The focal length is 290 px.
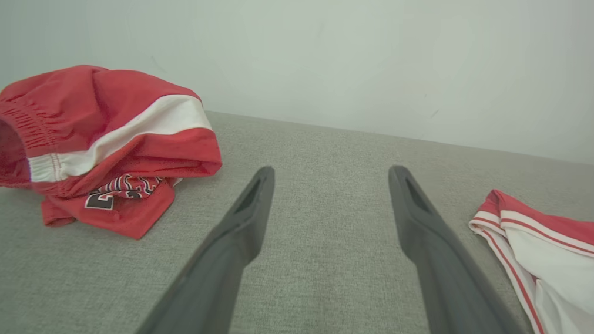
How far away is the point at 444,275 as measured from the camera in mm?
65

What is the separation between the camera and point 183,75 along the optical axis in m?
0.605

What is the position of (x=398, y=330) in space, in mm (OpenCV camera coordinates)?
(67, 109, 179)

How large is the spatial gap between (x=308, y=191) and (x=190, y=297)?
0.226 m

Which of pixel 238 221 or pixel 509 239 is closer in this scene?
pixel 238 221

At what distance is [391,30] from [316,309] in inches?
20.28

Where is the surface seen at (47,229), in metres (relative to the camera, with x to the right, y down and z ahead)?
(-0.195, 0.049, 0.236)

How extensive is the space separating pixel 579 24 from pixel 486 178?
0.438m

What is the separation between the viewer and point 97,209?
0.226 metres

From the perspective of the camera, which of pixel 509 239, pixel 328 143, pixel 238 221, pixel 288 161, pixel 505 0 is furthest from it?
pixel 505 0

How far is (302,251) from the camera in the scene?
22.6 centimetres

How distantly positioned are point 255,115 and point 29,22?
474 millimetres

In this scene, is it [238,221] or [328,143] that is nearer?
[238,221]

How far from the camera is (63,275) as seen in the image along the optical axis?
0.668 feet

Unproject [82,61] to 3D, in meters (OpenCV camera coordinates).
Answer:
(-0.435, -0.216, 0.609)

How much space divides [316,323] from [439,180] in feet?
0.753

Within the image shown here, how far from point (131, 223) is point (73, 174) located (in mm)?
53

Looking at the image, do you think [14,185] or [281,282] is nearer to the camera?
[281,282]

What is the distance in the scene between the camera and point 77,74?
9.24 inches

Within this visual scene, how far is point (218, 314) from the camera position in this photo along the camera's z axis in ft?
0.223

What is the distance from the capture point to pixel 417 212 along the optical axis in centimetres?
8.2

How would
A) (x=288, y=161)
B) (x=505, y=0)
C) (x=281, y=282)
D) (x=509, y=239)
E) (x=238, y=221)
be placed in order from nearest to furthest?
(x=238, y=221), (x=281, y=282), (x=509, y=239), (x=288, y=161), (x=505, y=0)

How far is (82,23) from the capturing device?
574 millimetres
